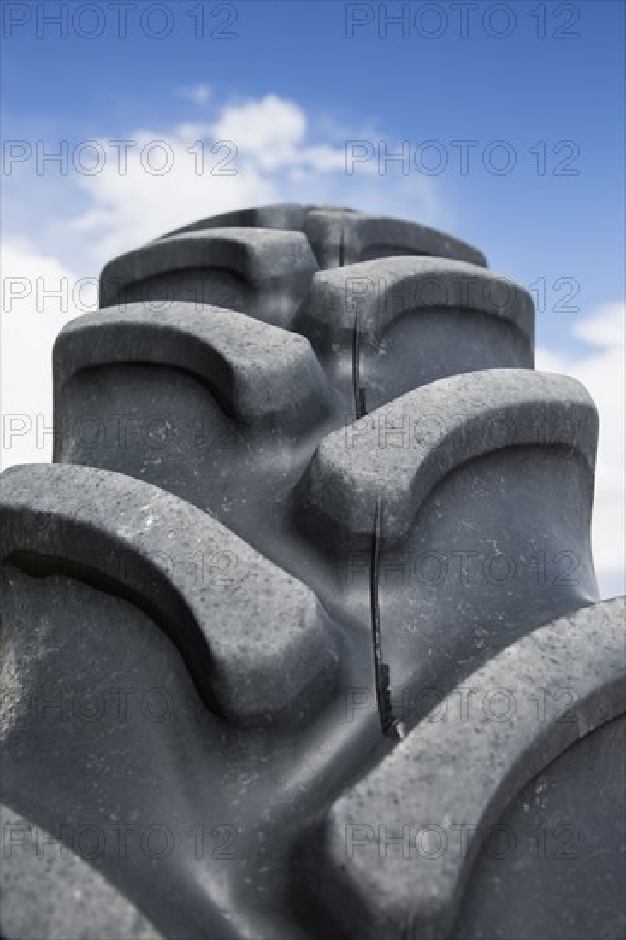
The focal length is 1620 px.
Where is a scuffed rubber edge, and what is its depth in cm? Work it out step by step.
Location: (440, 441)
Endpoints: (300, 496), (584, 390)
Apparent size = sqrt((584 - 300)^2 + (496 - 390)^2) = 303 px
Actual size: about 25.0 cm
Depth = focal length * actual size / apparent size = 1620 * 25.0 / 303 = 133.7 cm
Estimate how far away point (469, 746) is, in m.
1.137
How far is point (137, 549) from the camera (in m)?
1.248
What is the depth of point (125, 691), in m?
1.242
